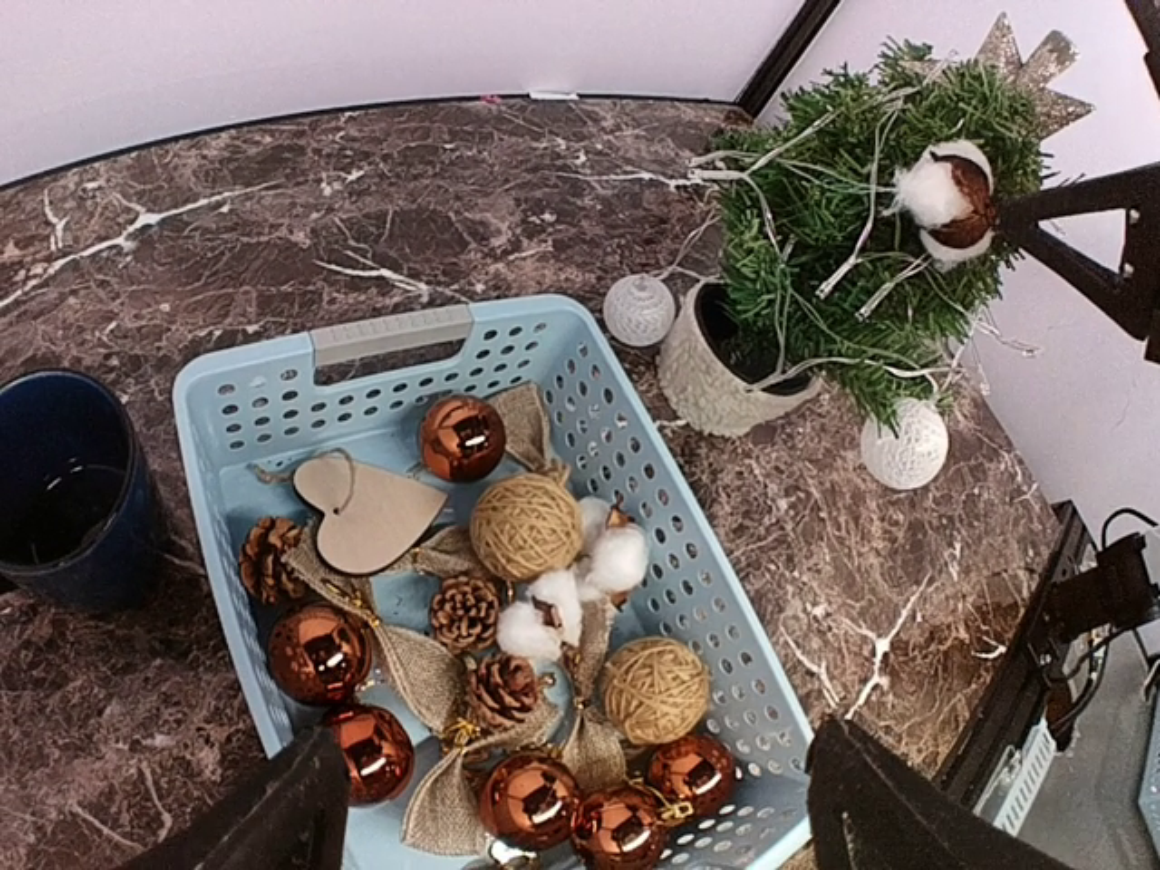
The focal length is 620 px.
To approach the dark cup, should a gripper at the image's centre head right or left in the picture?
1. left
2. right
1
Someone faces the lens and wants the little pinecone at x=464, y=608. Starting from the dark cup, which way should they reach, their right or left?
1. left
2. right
1
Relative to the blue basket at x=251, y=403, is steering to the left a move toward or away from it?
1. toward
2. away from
1
